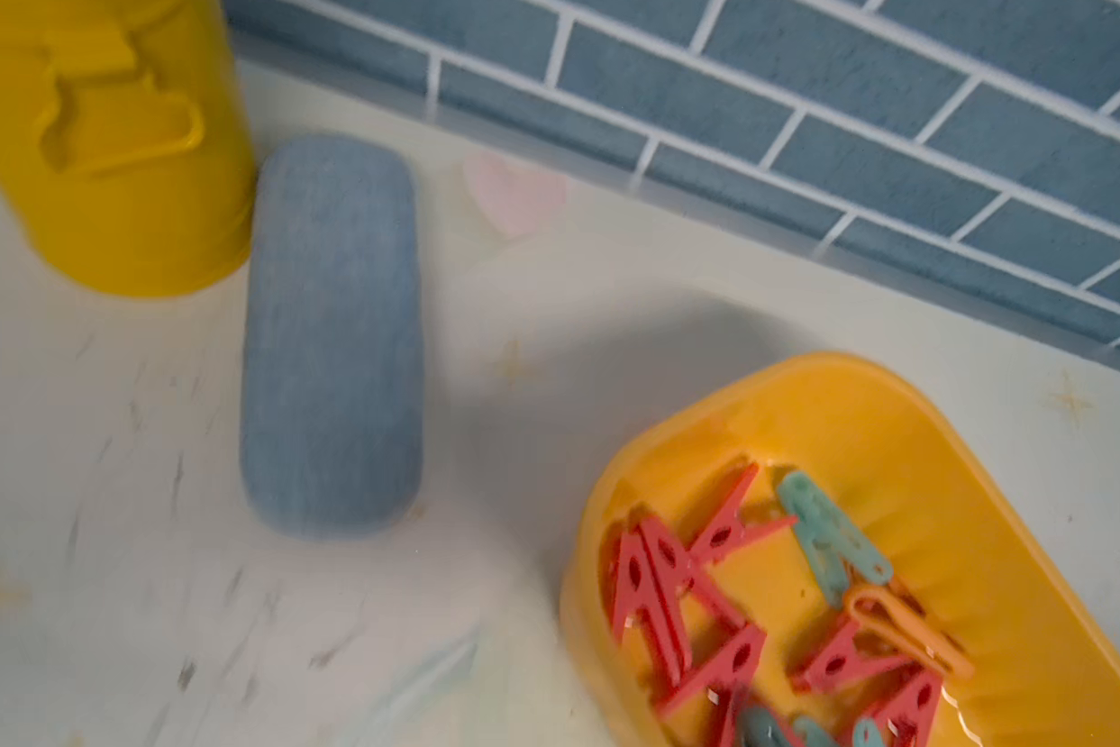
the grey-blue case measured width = 6.1 centimetres.
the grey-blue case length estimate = 15.4 centimetres.
